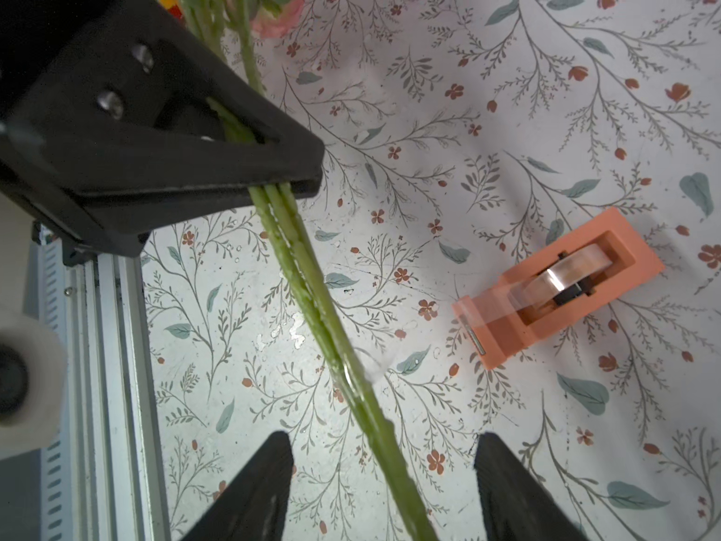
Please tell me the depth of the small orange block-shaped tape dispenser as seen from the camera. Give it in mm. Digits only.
172
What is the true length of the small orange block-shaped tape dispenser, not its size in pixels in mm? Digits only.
112
